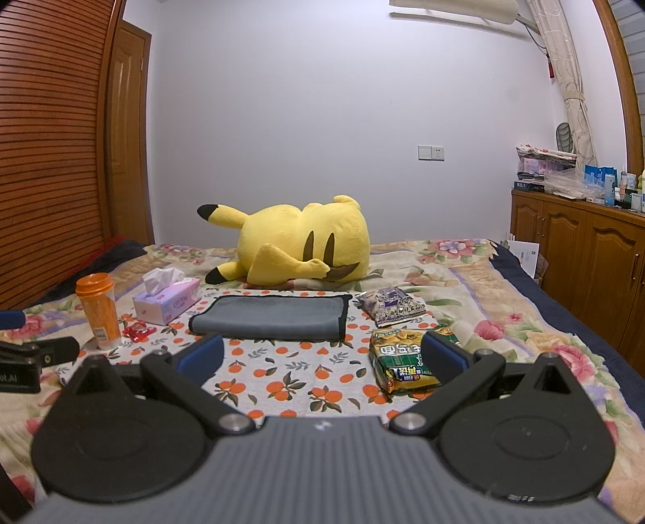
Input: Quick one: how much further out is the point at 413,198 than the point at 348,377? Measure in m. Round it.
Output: 1.39 metres
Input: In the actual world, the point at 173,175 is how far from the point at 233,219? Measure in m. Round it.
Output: 1.42 metres
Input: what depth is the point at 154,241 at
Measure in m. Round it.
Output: 2.02 metres
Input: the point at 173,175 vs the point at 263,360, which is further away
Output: the point at 173,175
